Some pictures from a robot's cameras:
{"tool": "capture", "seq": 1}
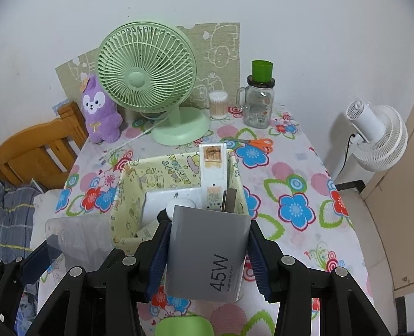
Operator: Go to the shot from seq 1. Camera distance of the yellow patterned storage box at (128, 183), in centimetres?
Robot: about 30.4 centimeters
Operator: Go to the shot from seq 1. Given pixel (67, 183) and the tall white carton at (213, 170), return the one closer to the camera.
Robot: the tall white carton at (213, 170)
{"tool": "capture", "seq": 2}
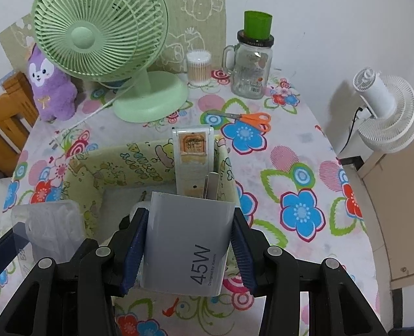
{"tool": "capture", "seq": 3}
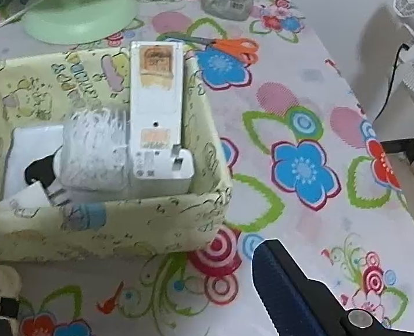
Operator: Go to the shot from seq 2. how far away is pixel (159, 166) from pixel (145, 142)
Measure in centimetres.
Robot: about 4.2 centimeters
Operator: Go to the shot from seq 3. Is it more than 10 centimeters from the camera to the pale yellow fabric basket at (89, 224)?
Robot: yes
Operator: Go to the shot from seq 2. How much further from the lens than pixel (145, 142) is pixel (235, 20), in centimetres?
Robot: about 15.4 centimeters
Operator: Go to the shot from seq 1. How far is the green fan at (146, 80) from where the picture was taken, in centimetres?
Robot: about 30.4 centimeters
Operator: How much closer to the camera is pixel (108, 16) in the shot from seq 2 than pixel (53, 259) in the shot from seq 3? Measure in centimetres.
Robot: 10.6 centimeters
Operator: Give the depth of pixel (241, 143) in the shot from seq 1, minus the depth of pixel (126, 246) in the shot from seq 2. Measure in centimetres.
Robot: 38.7 centimeters
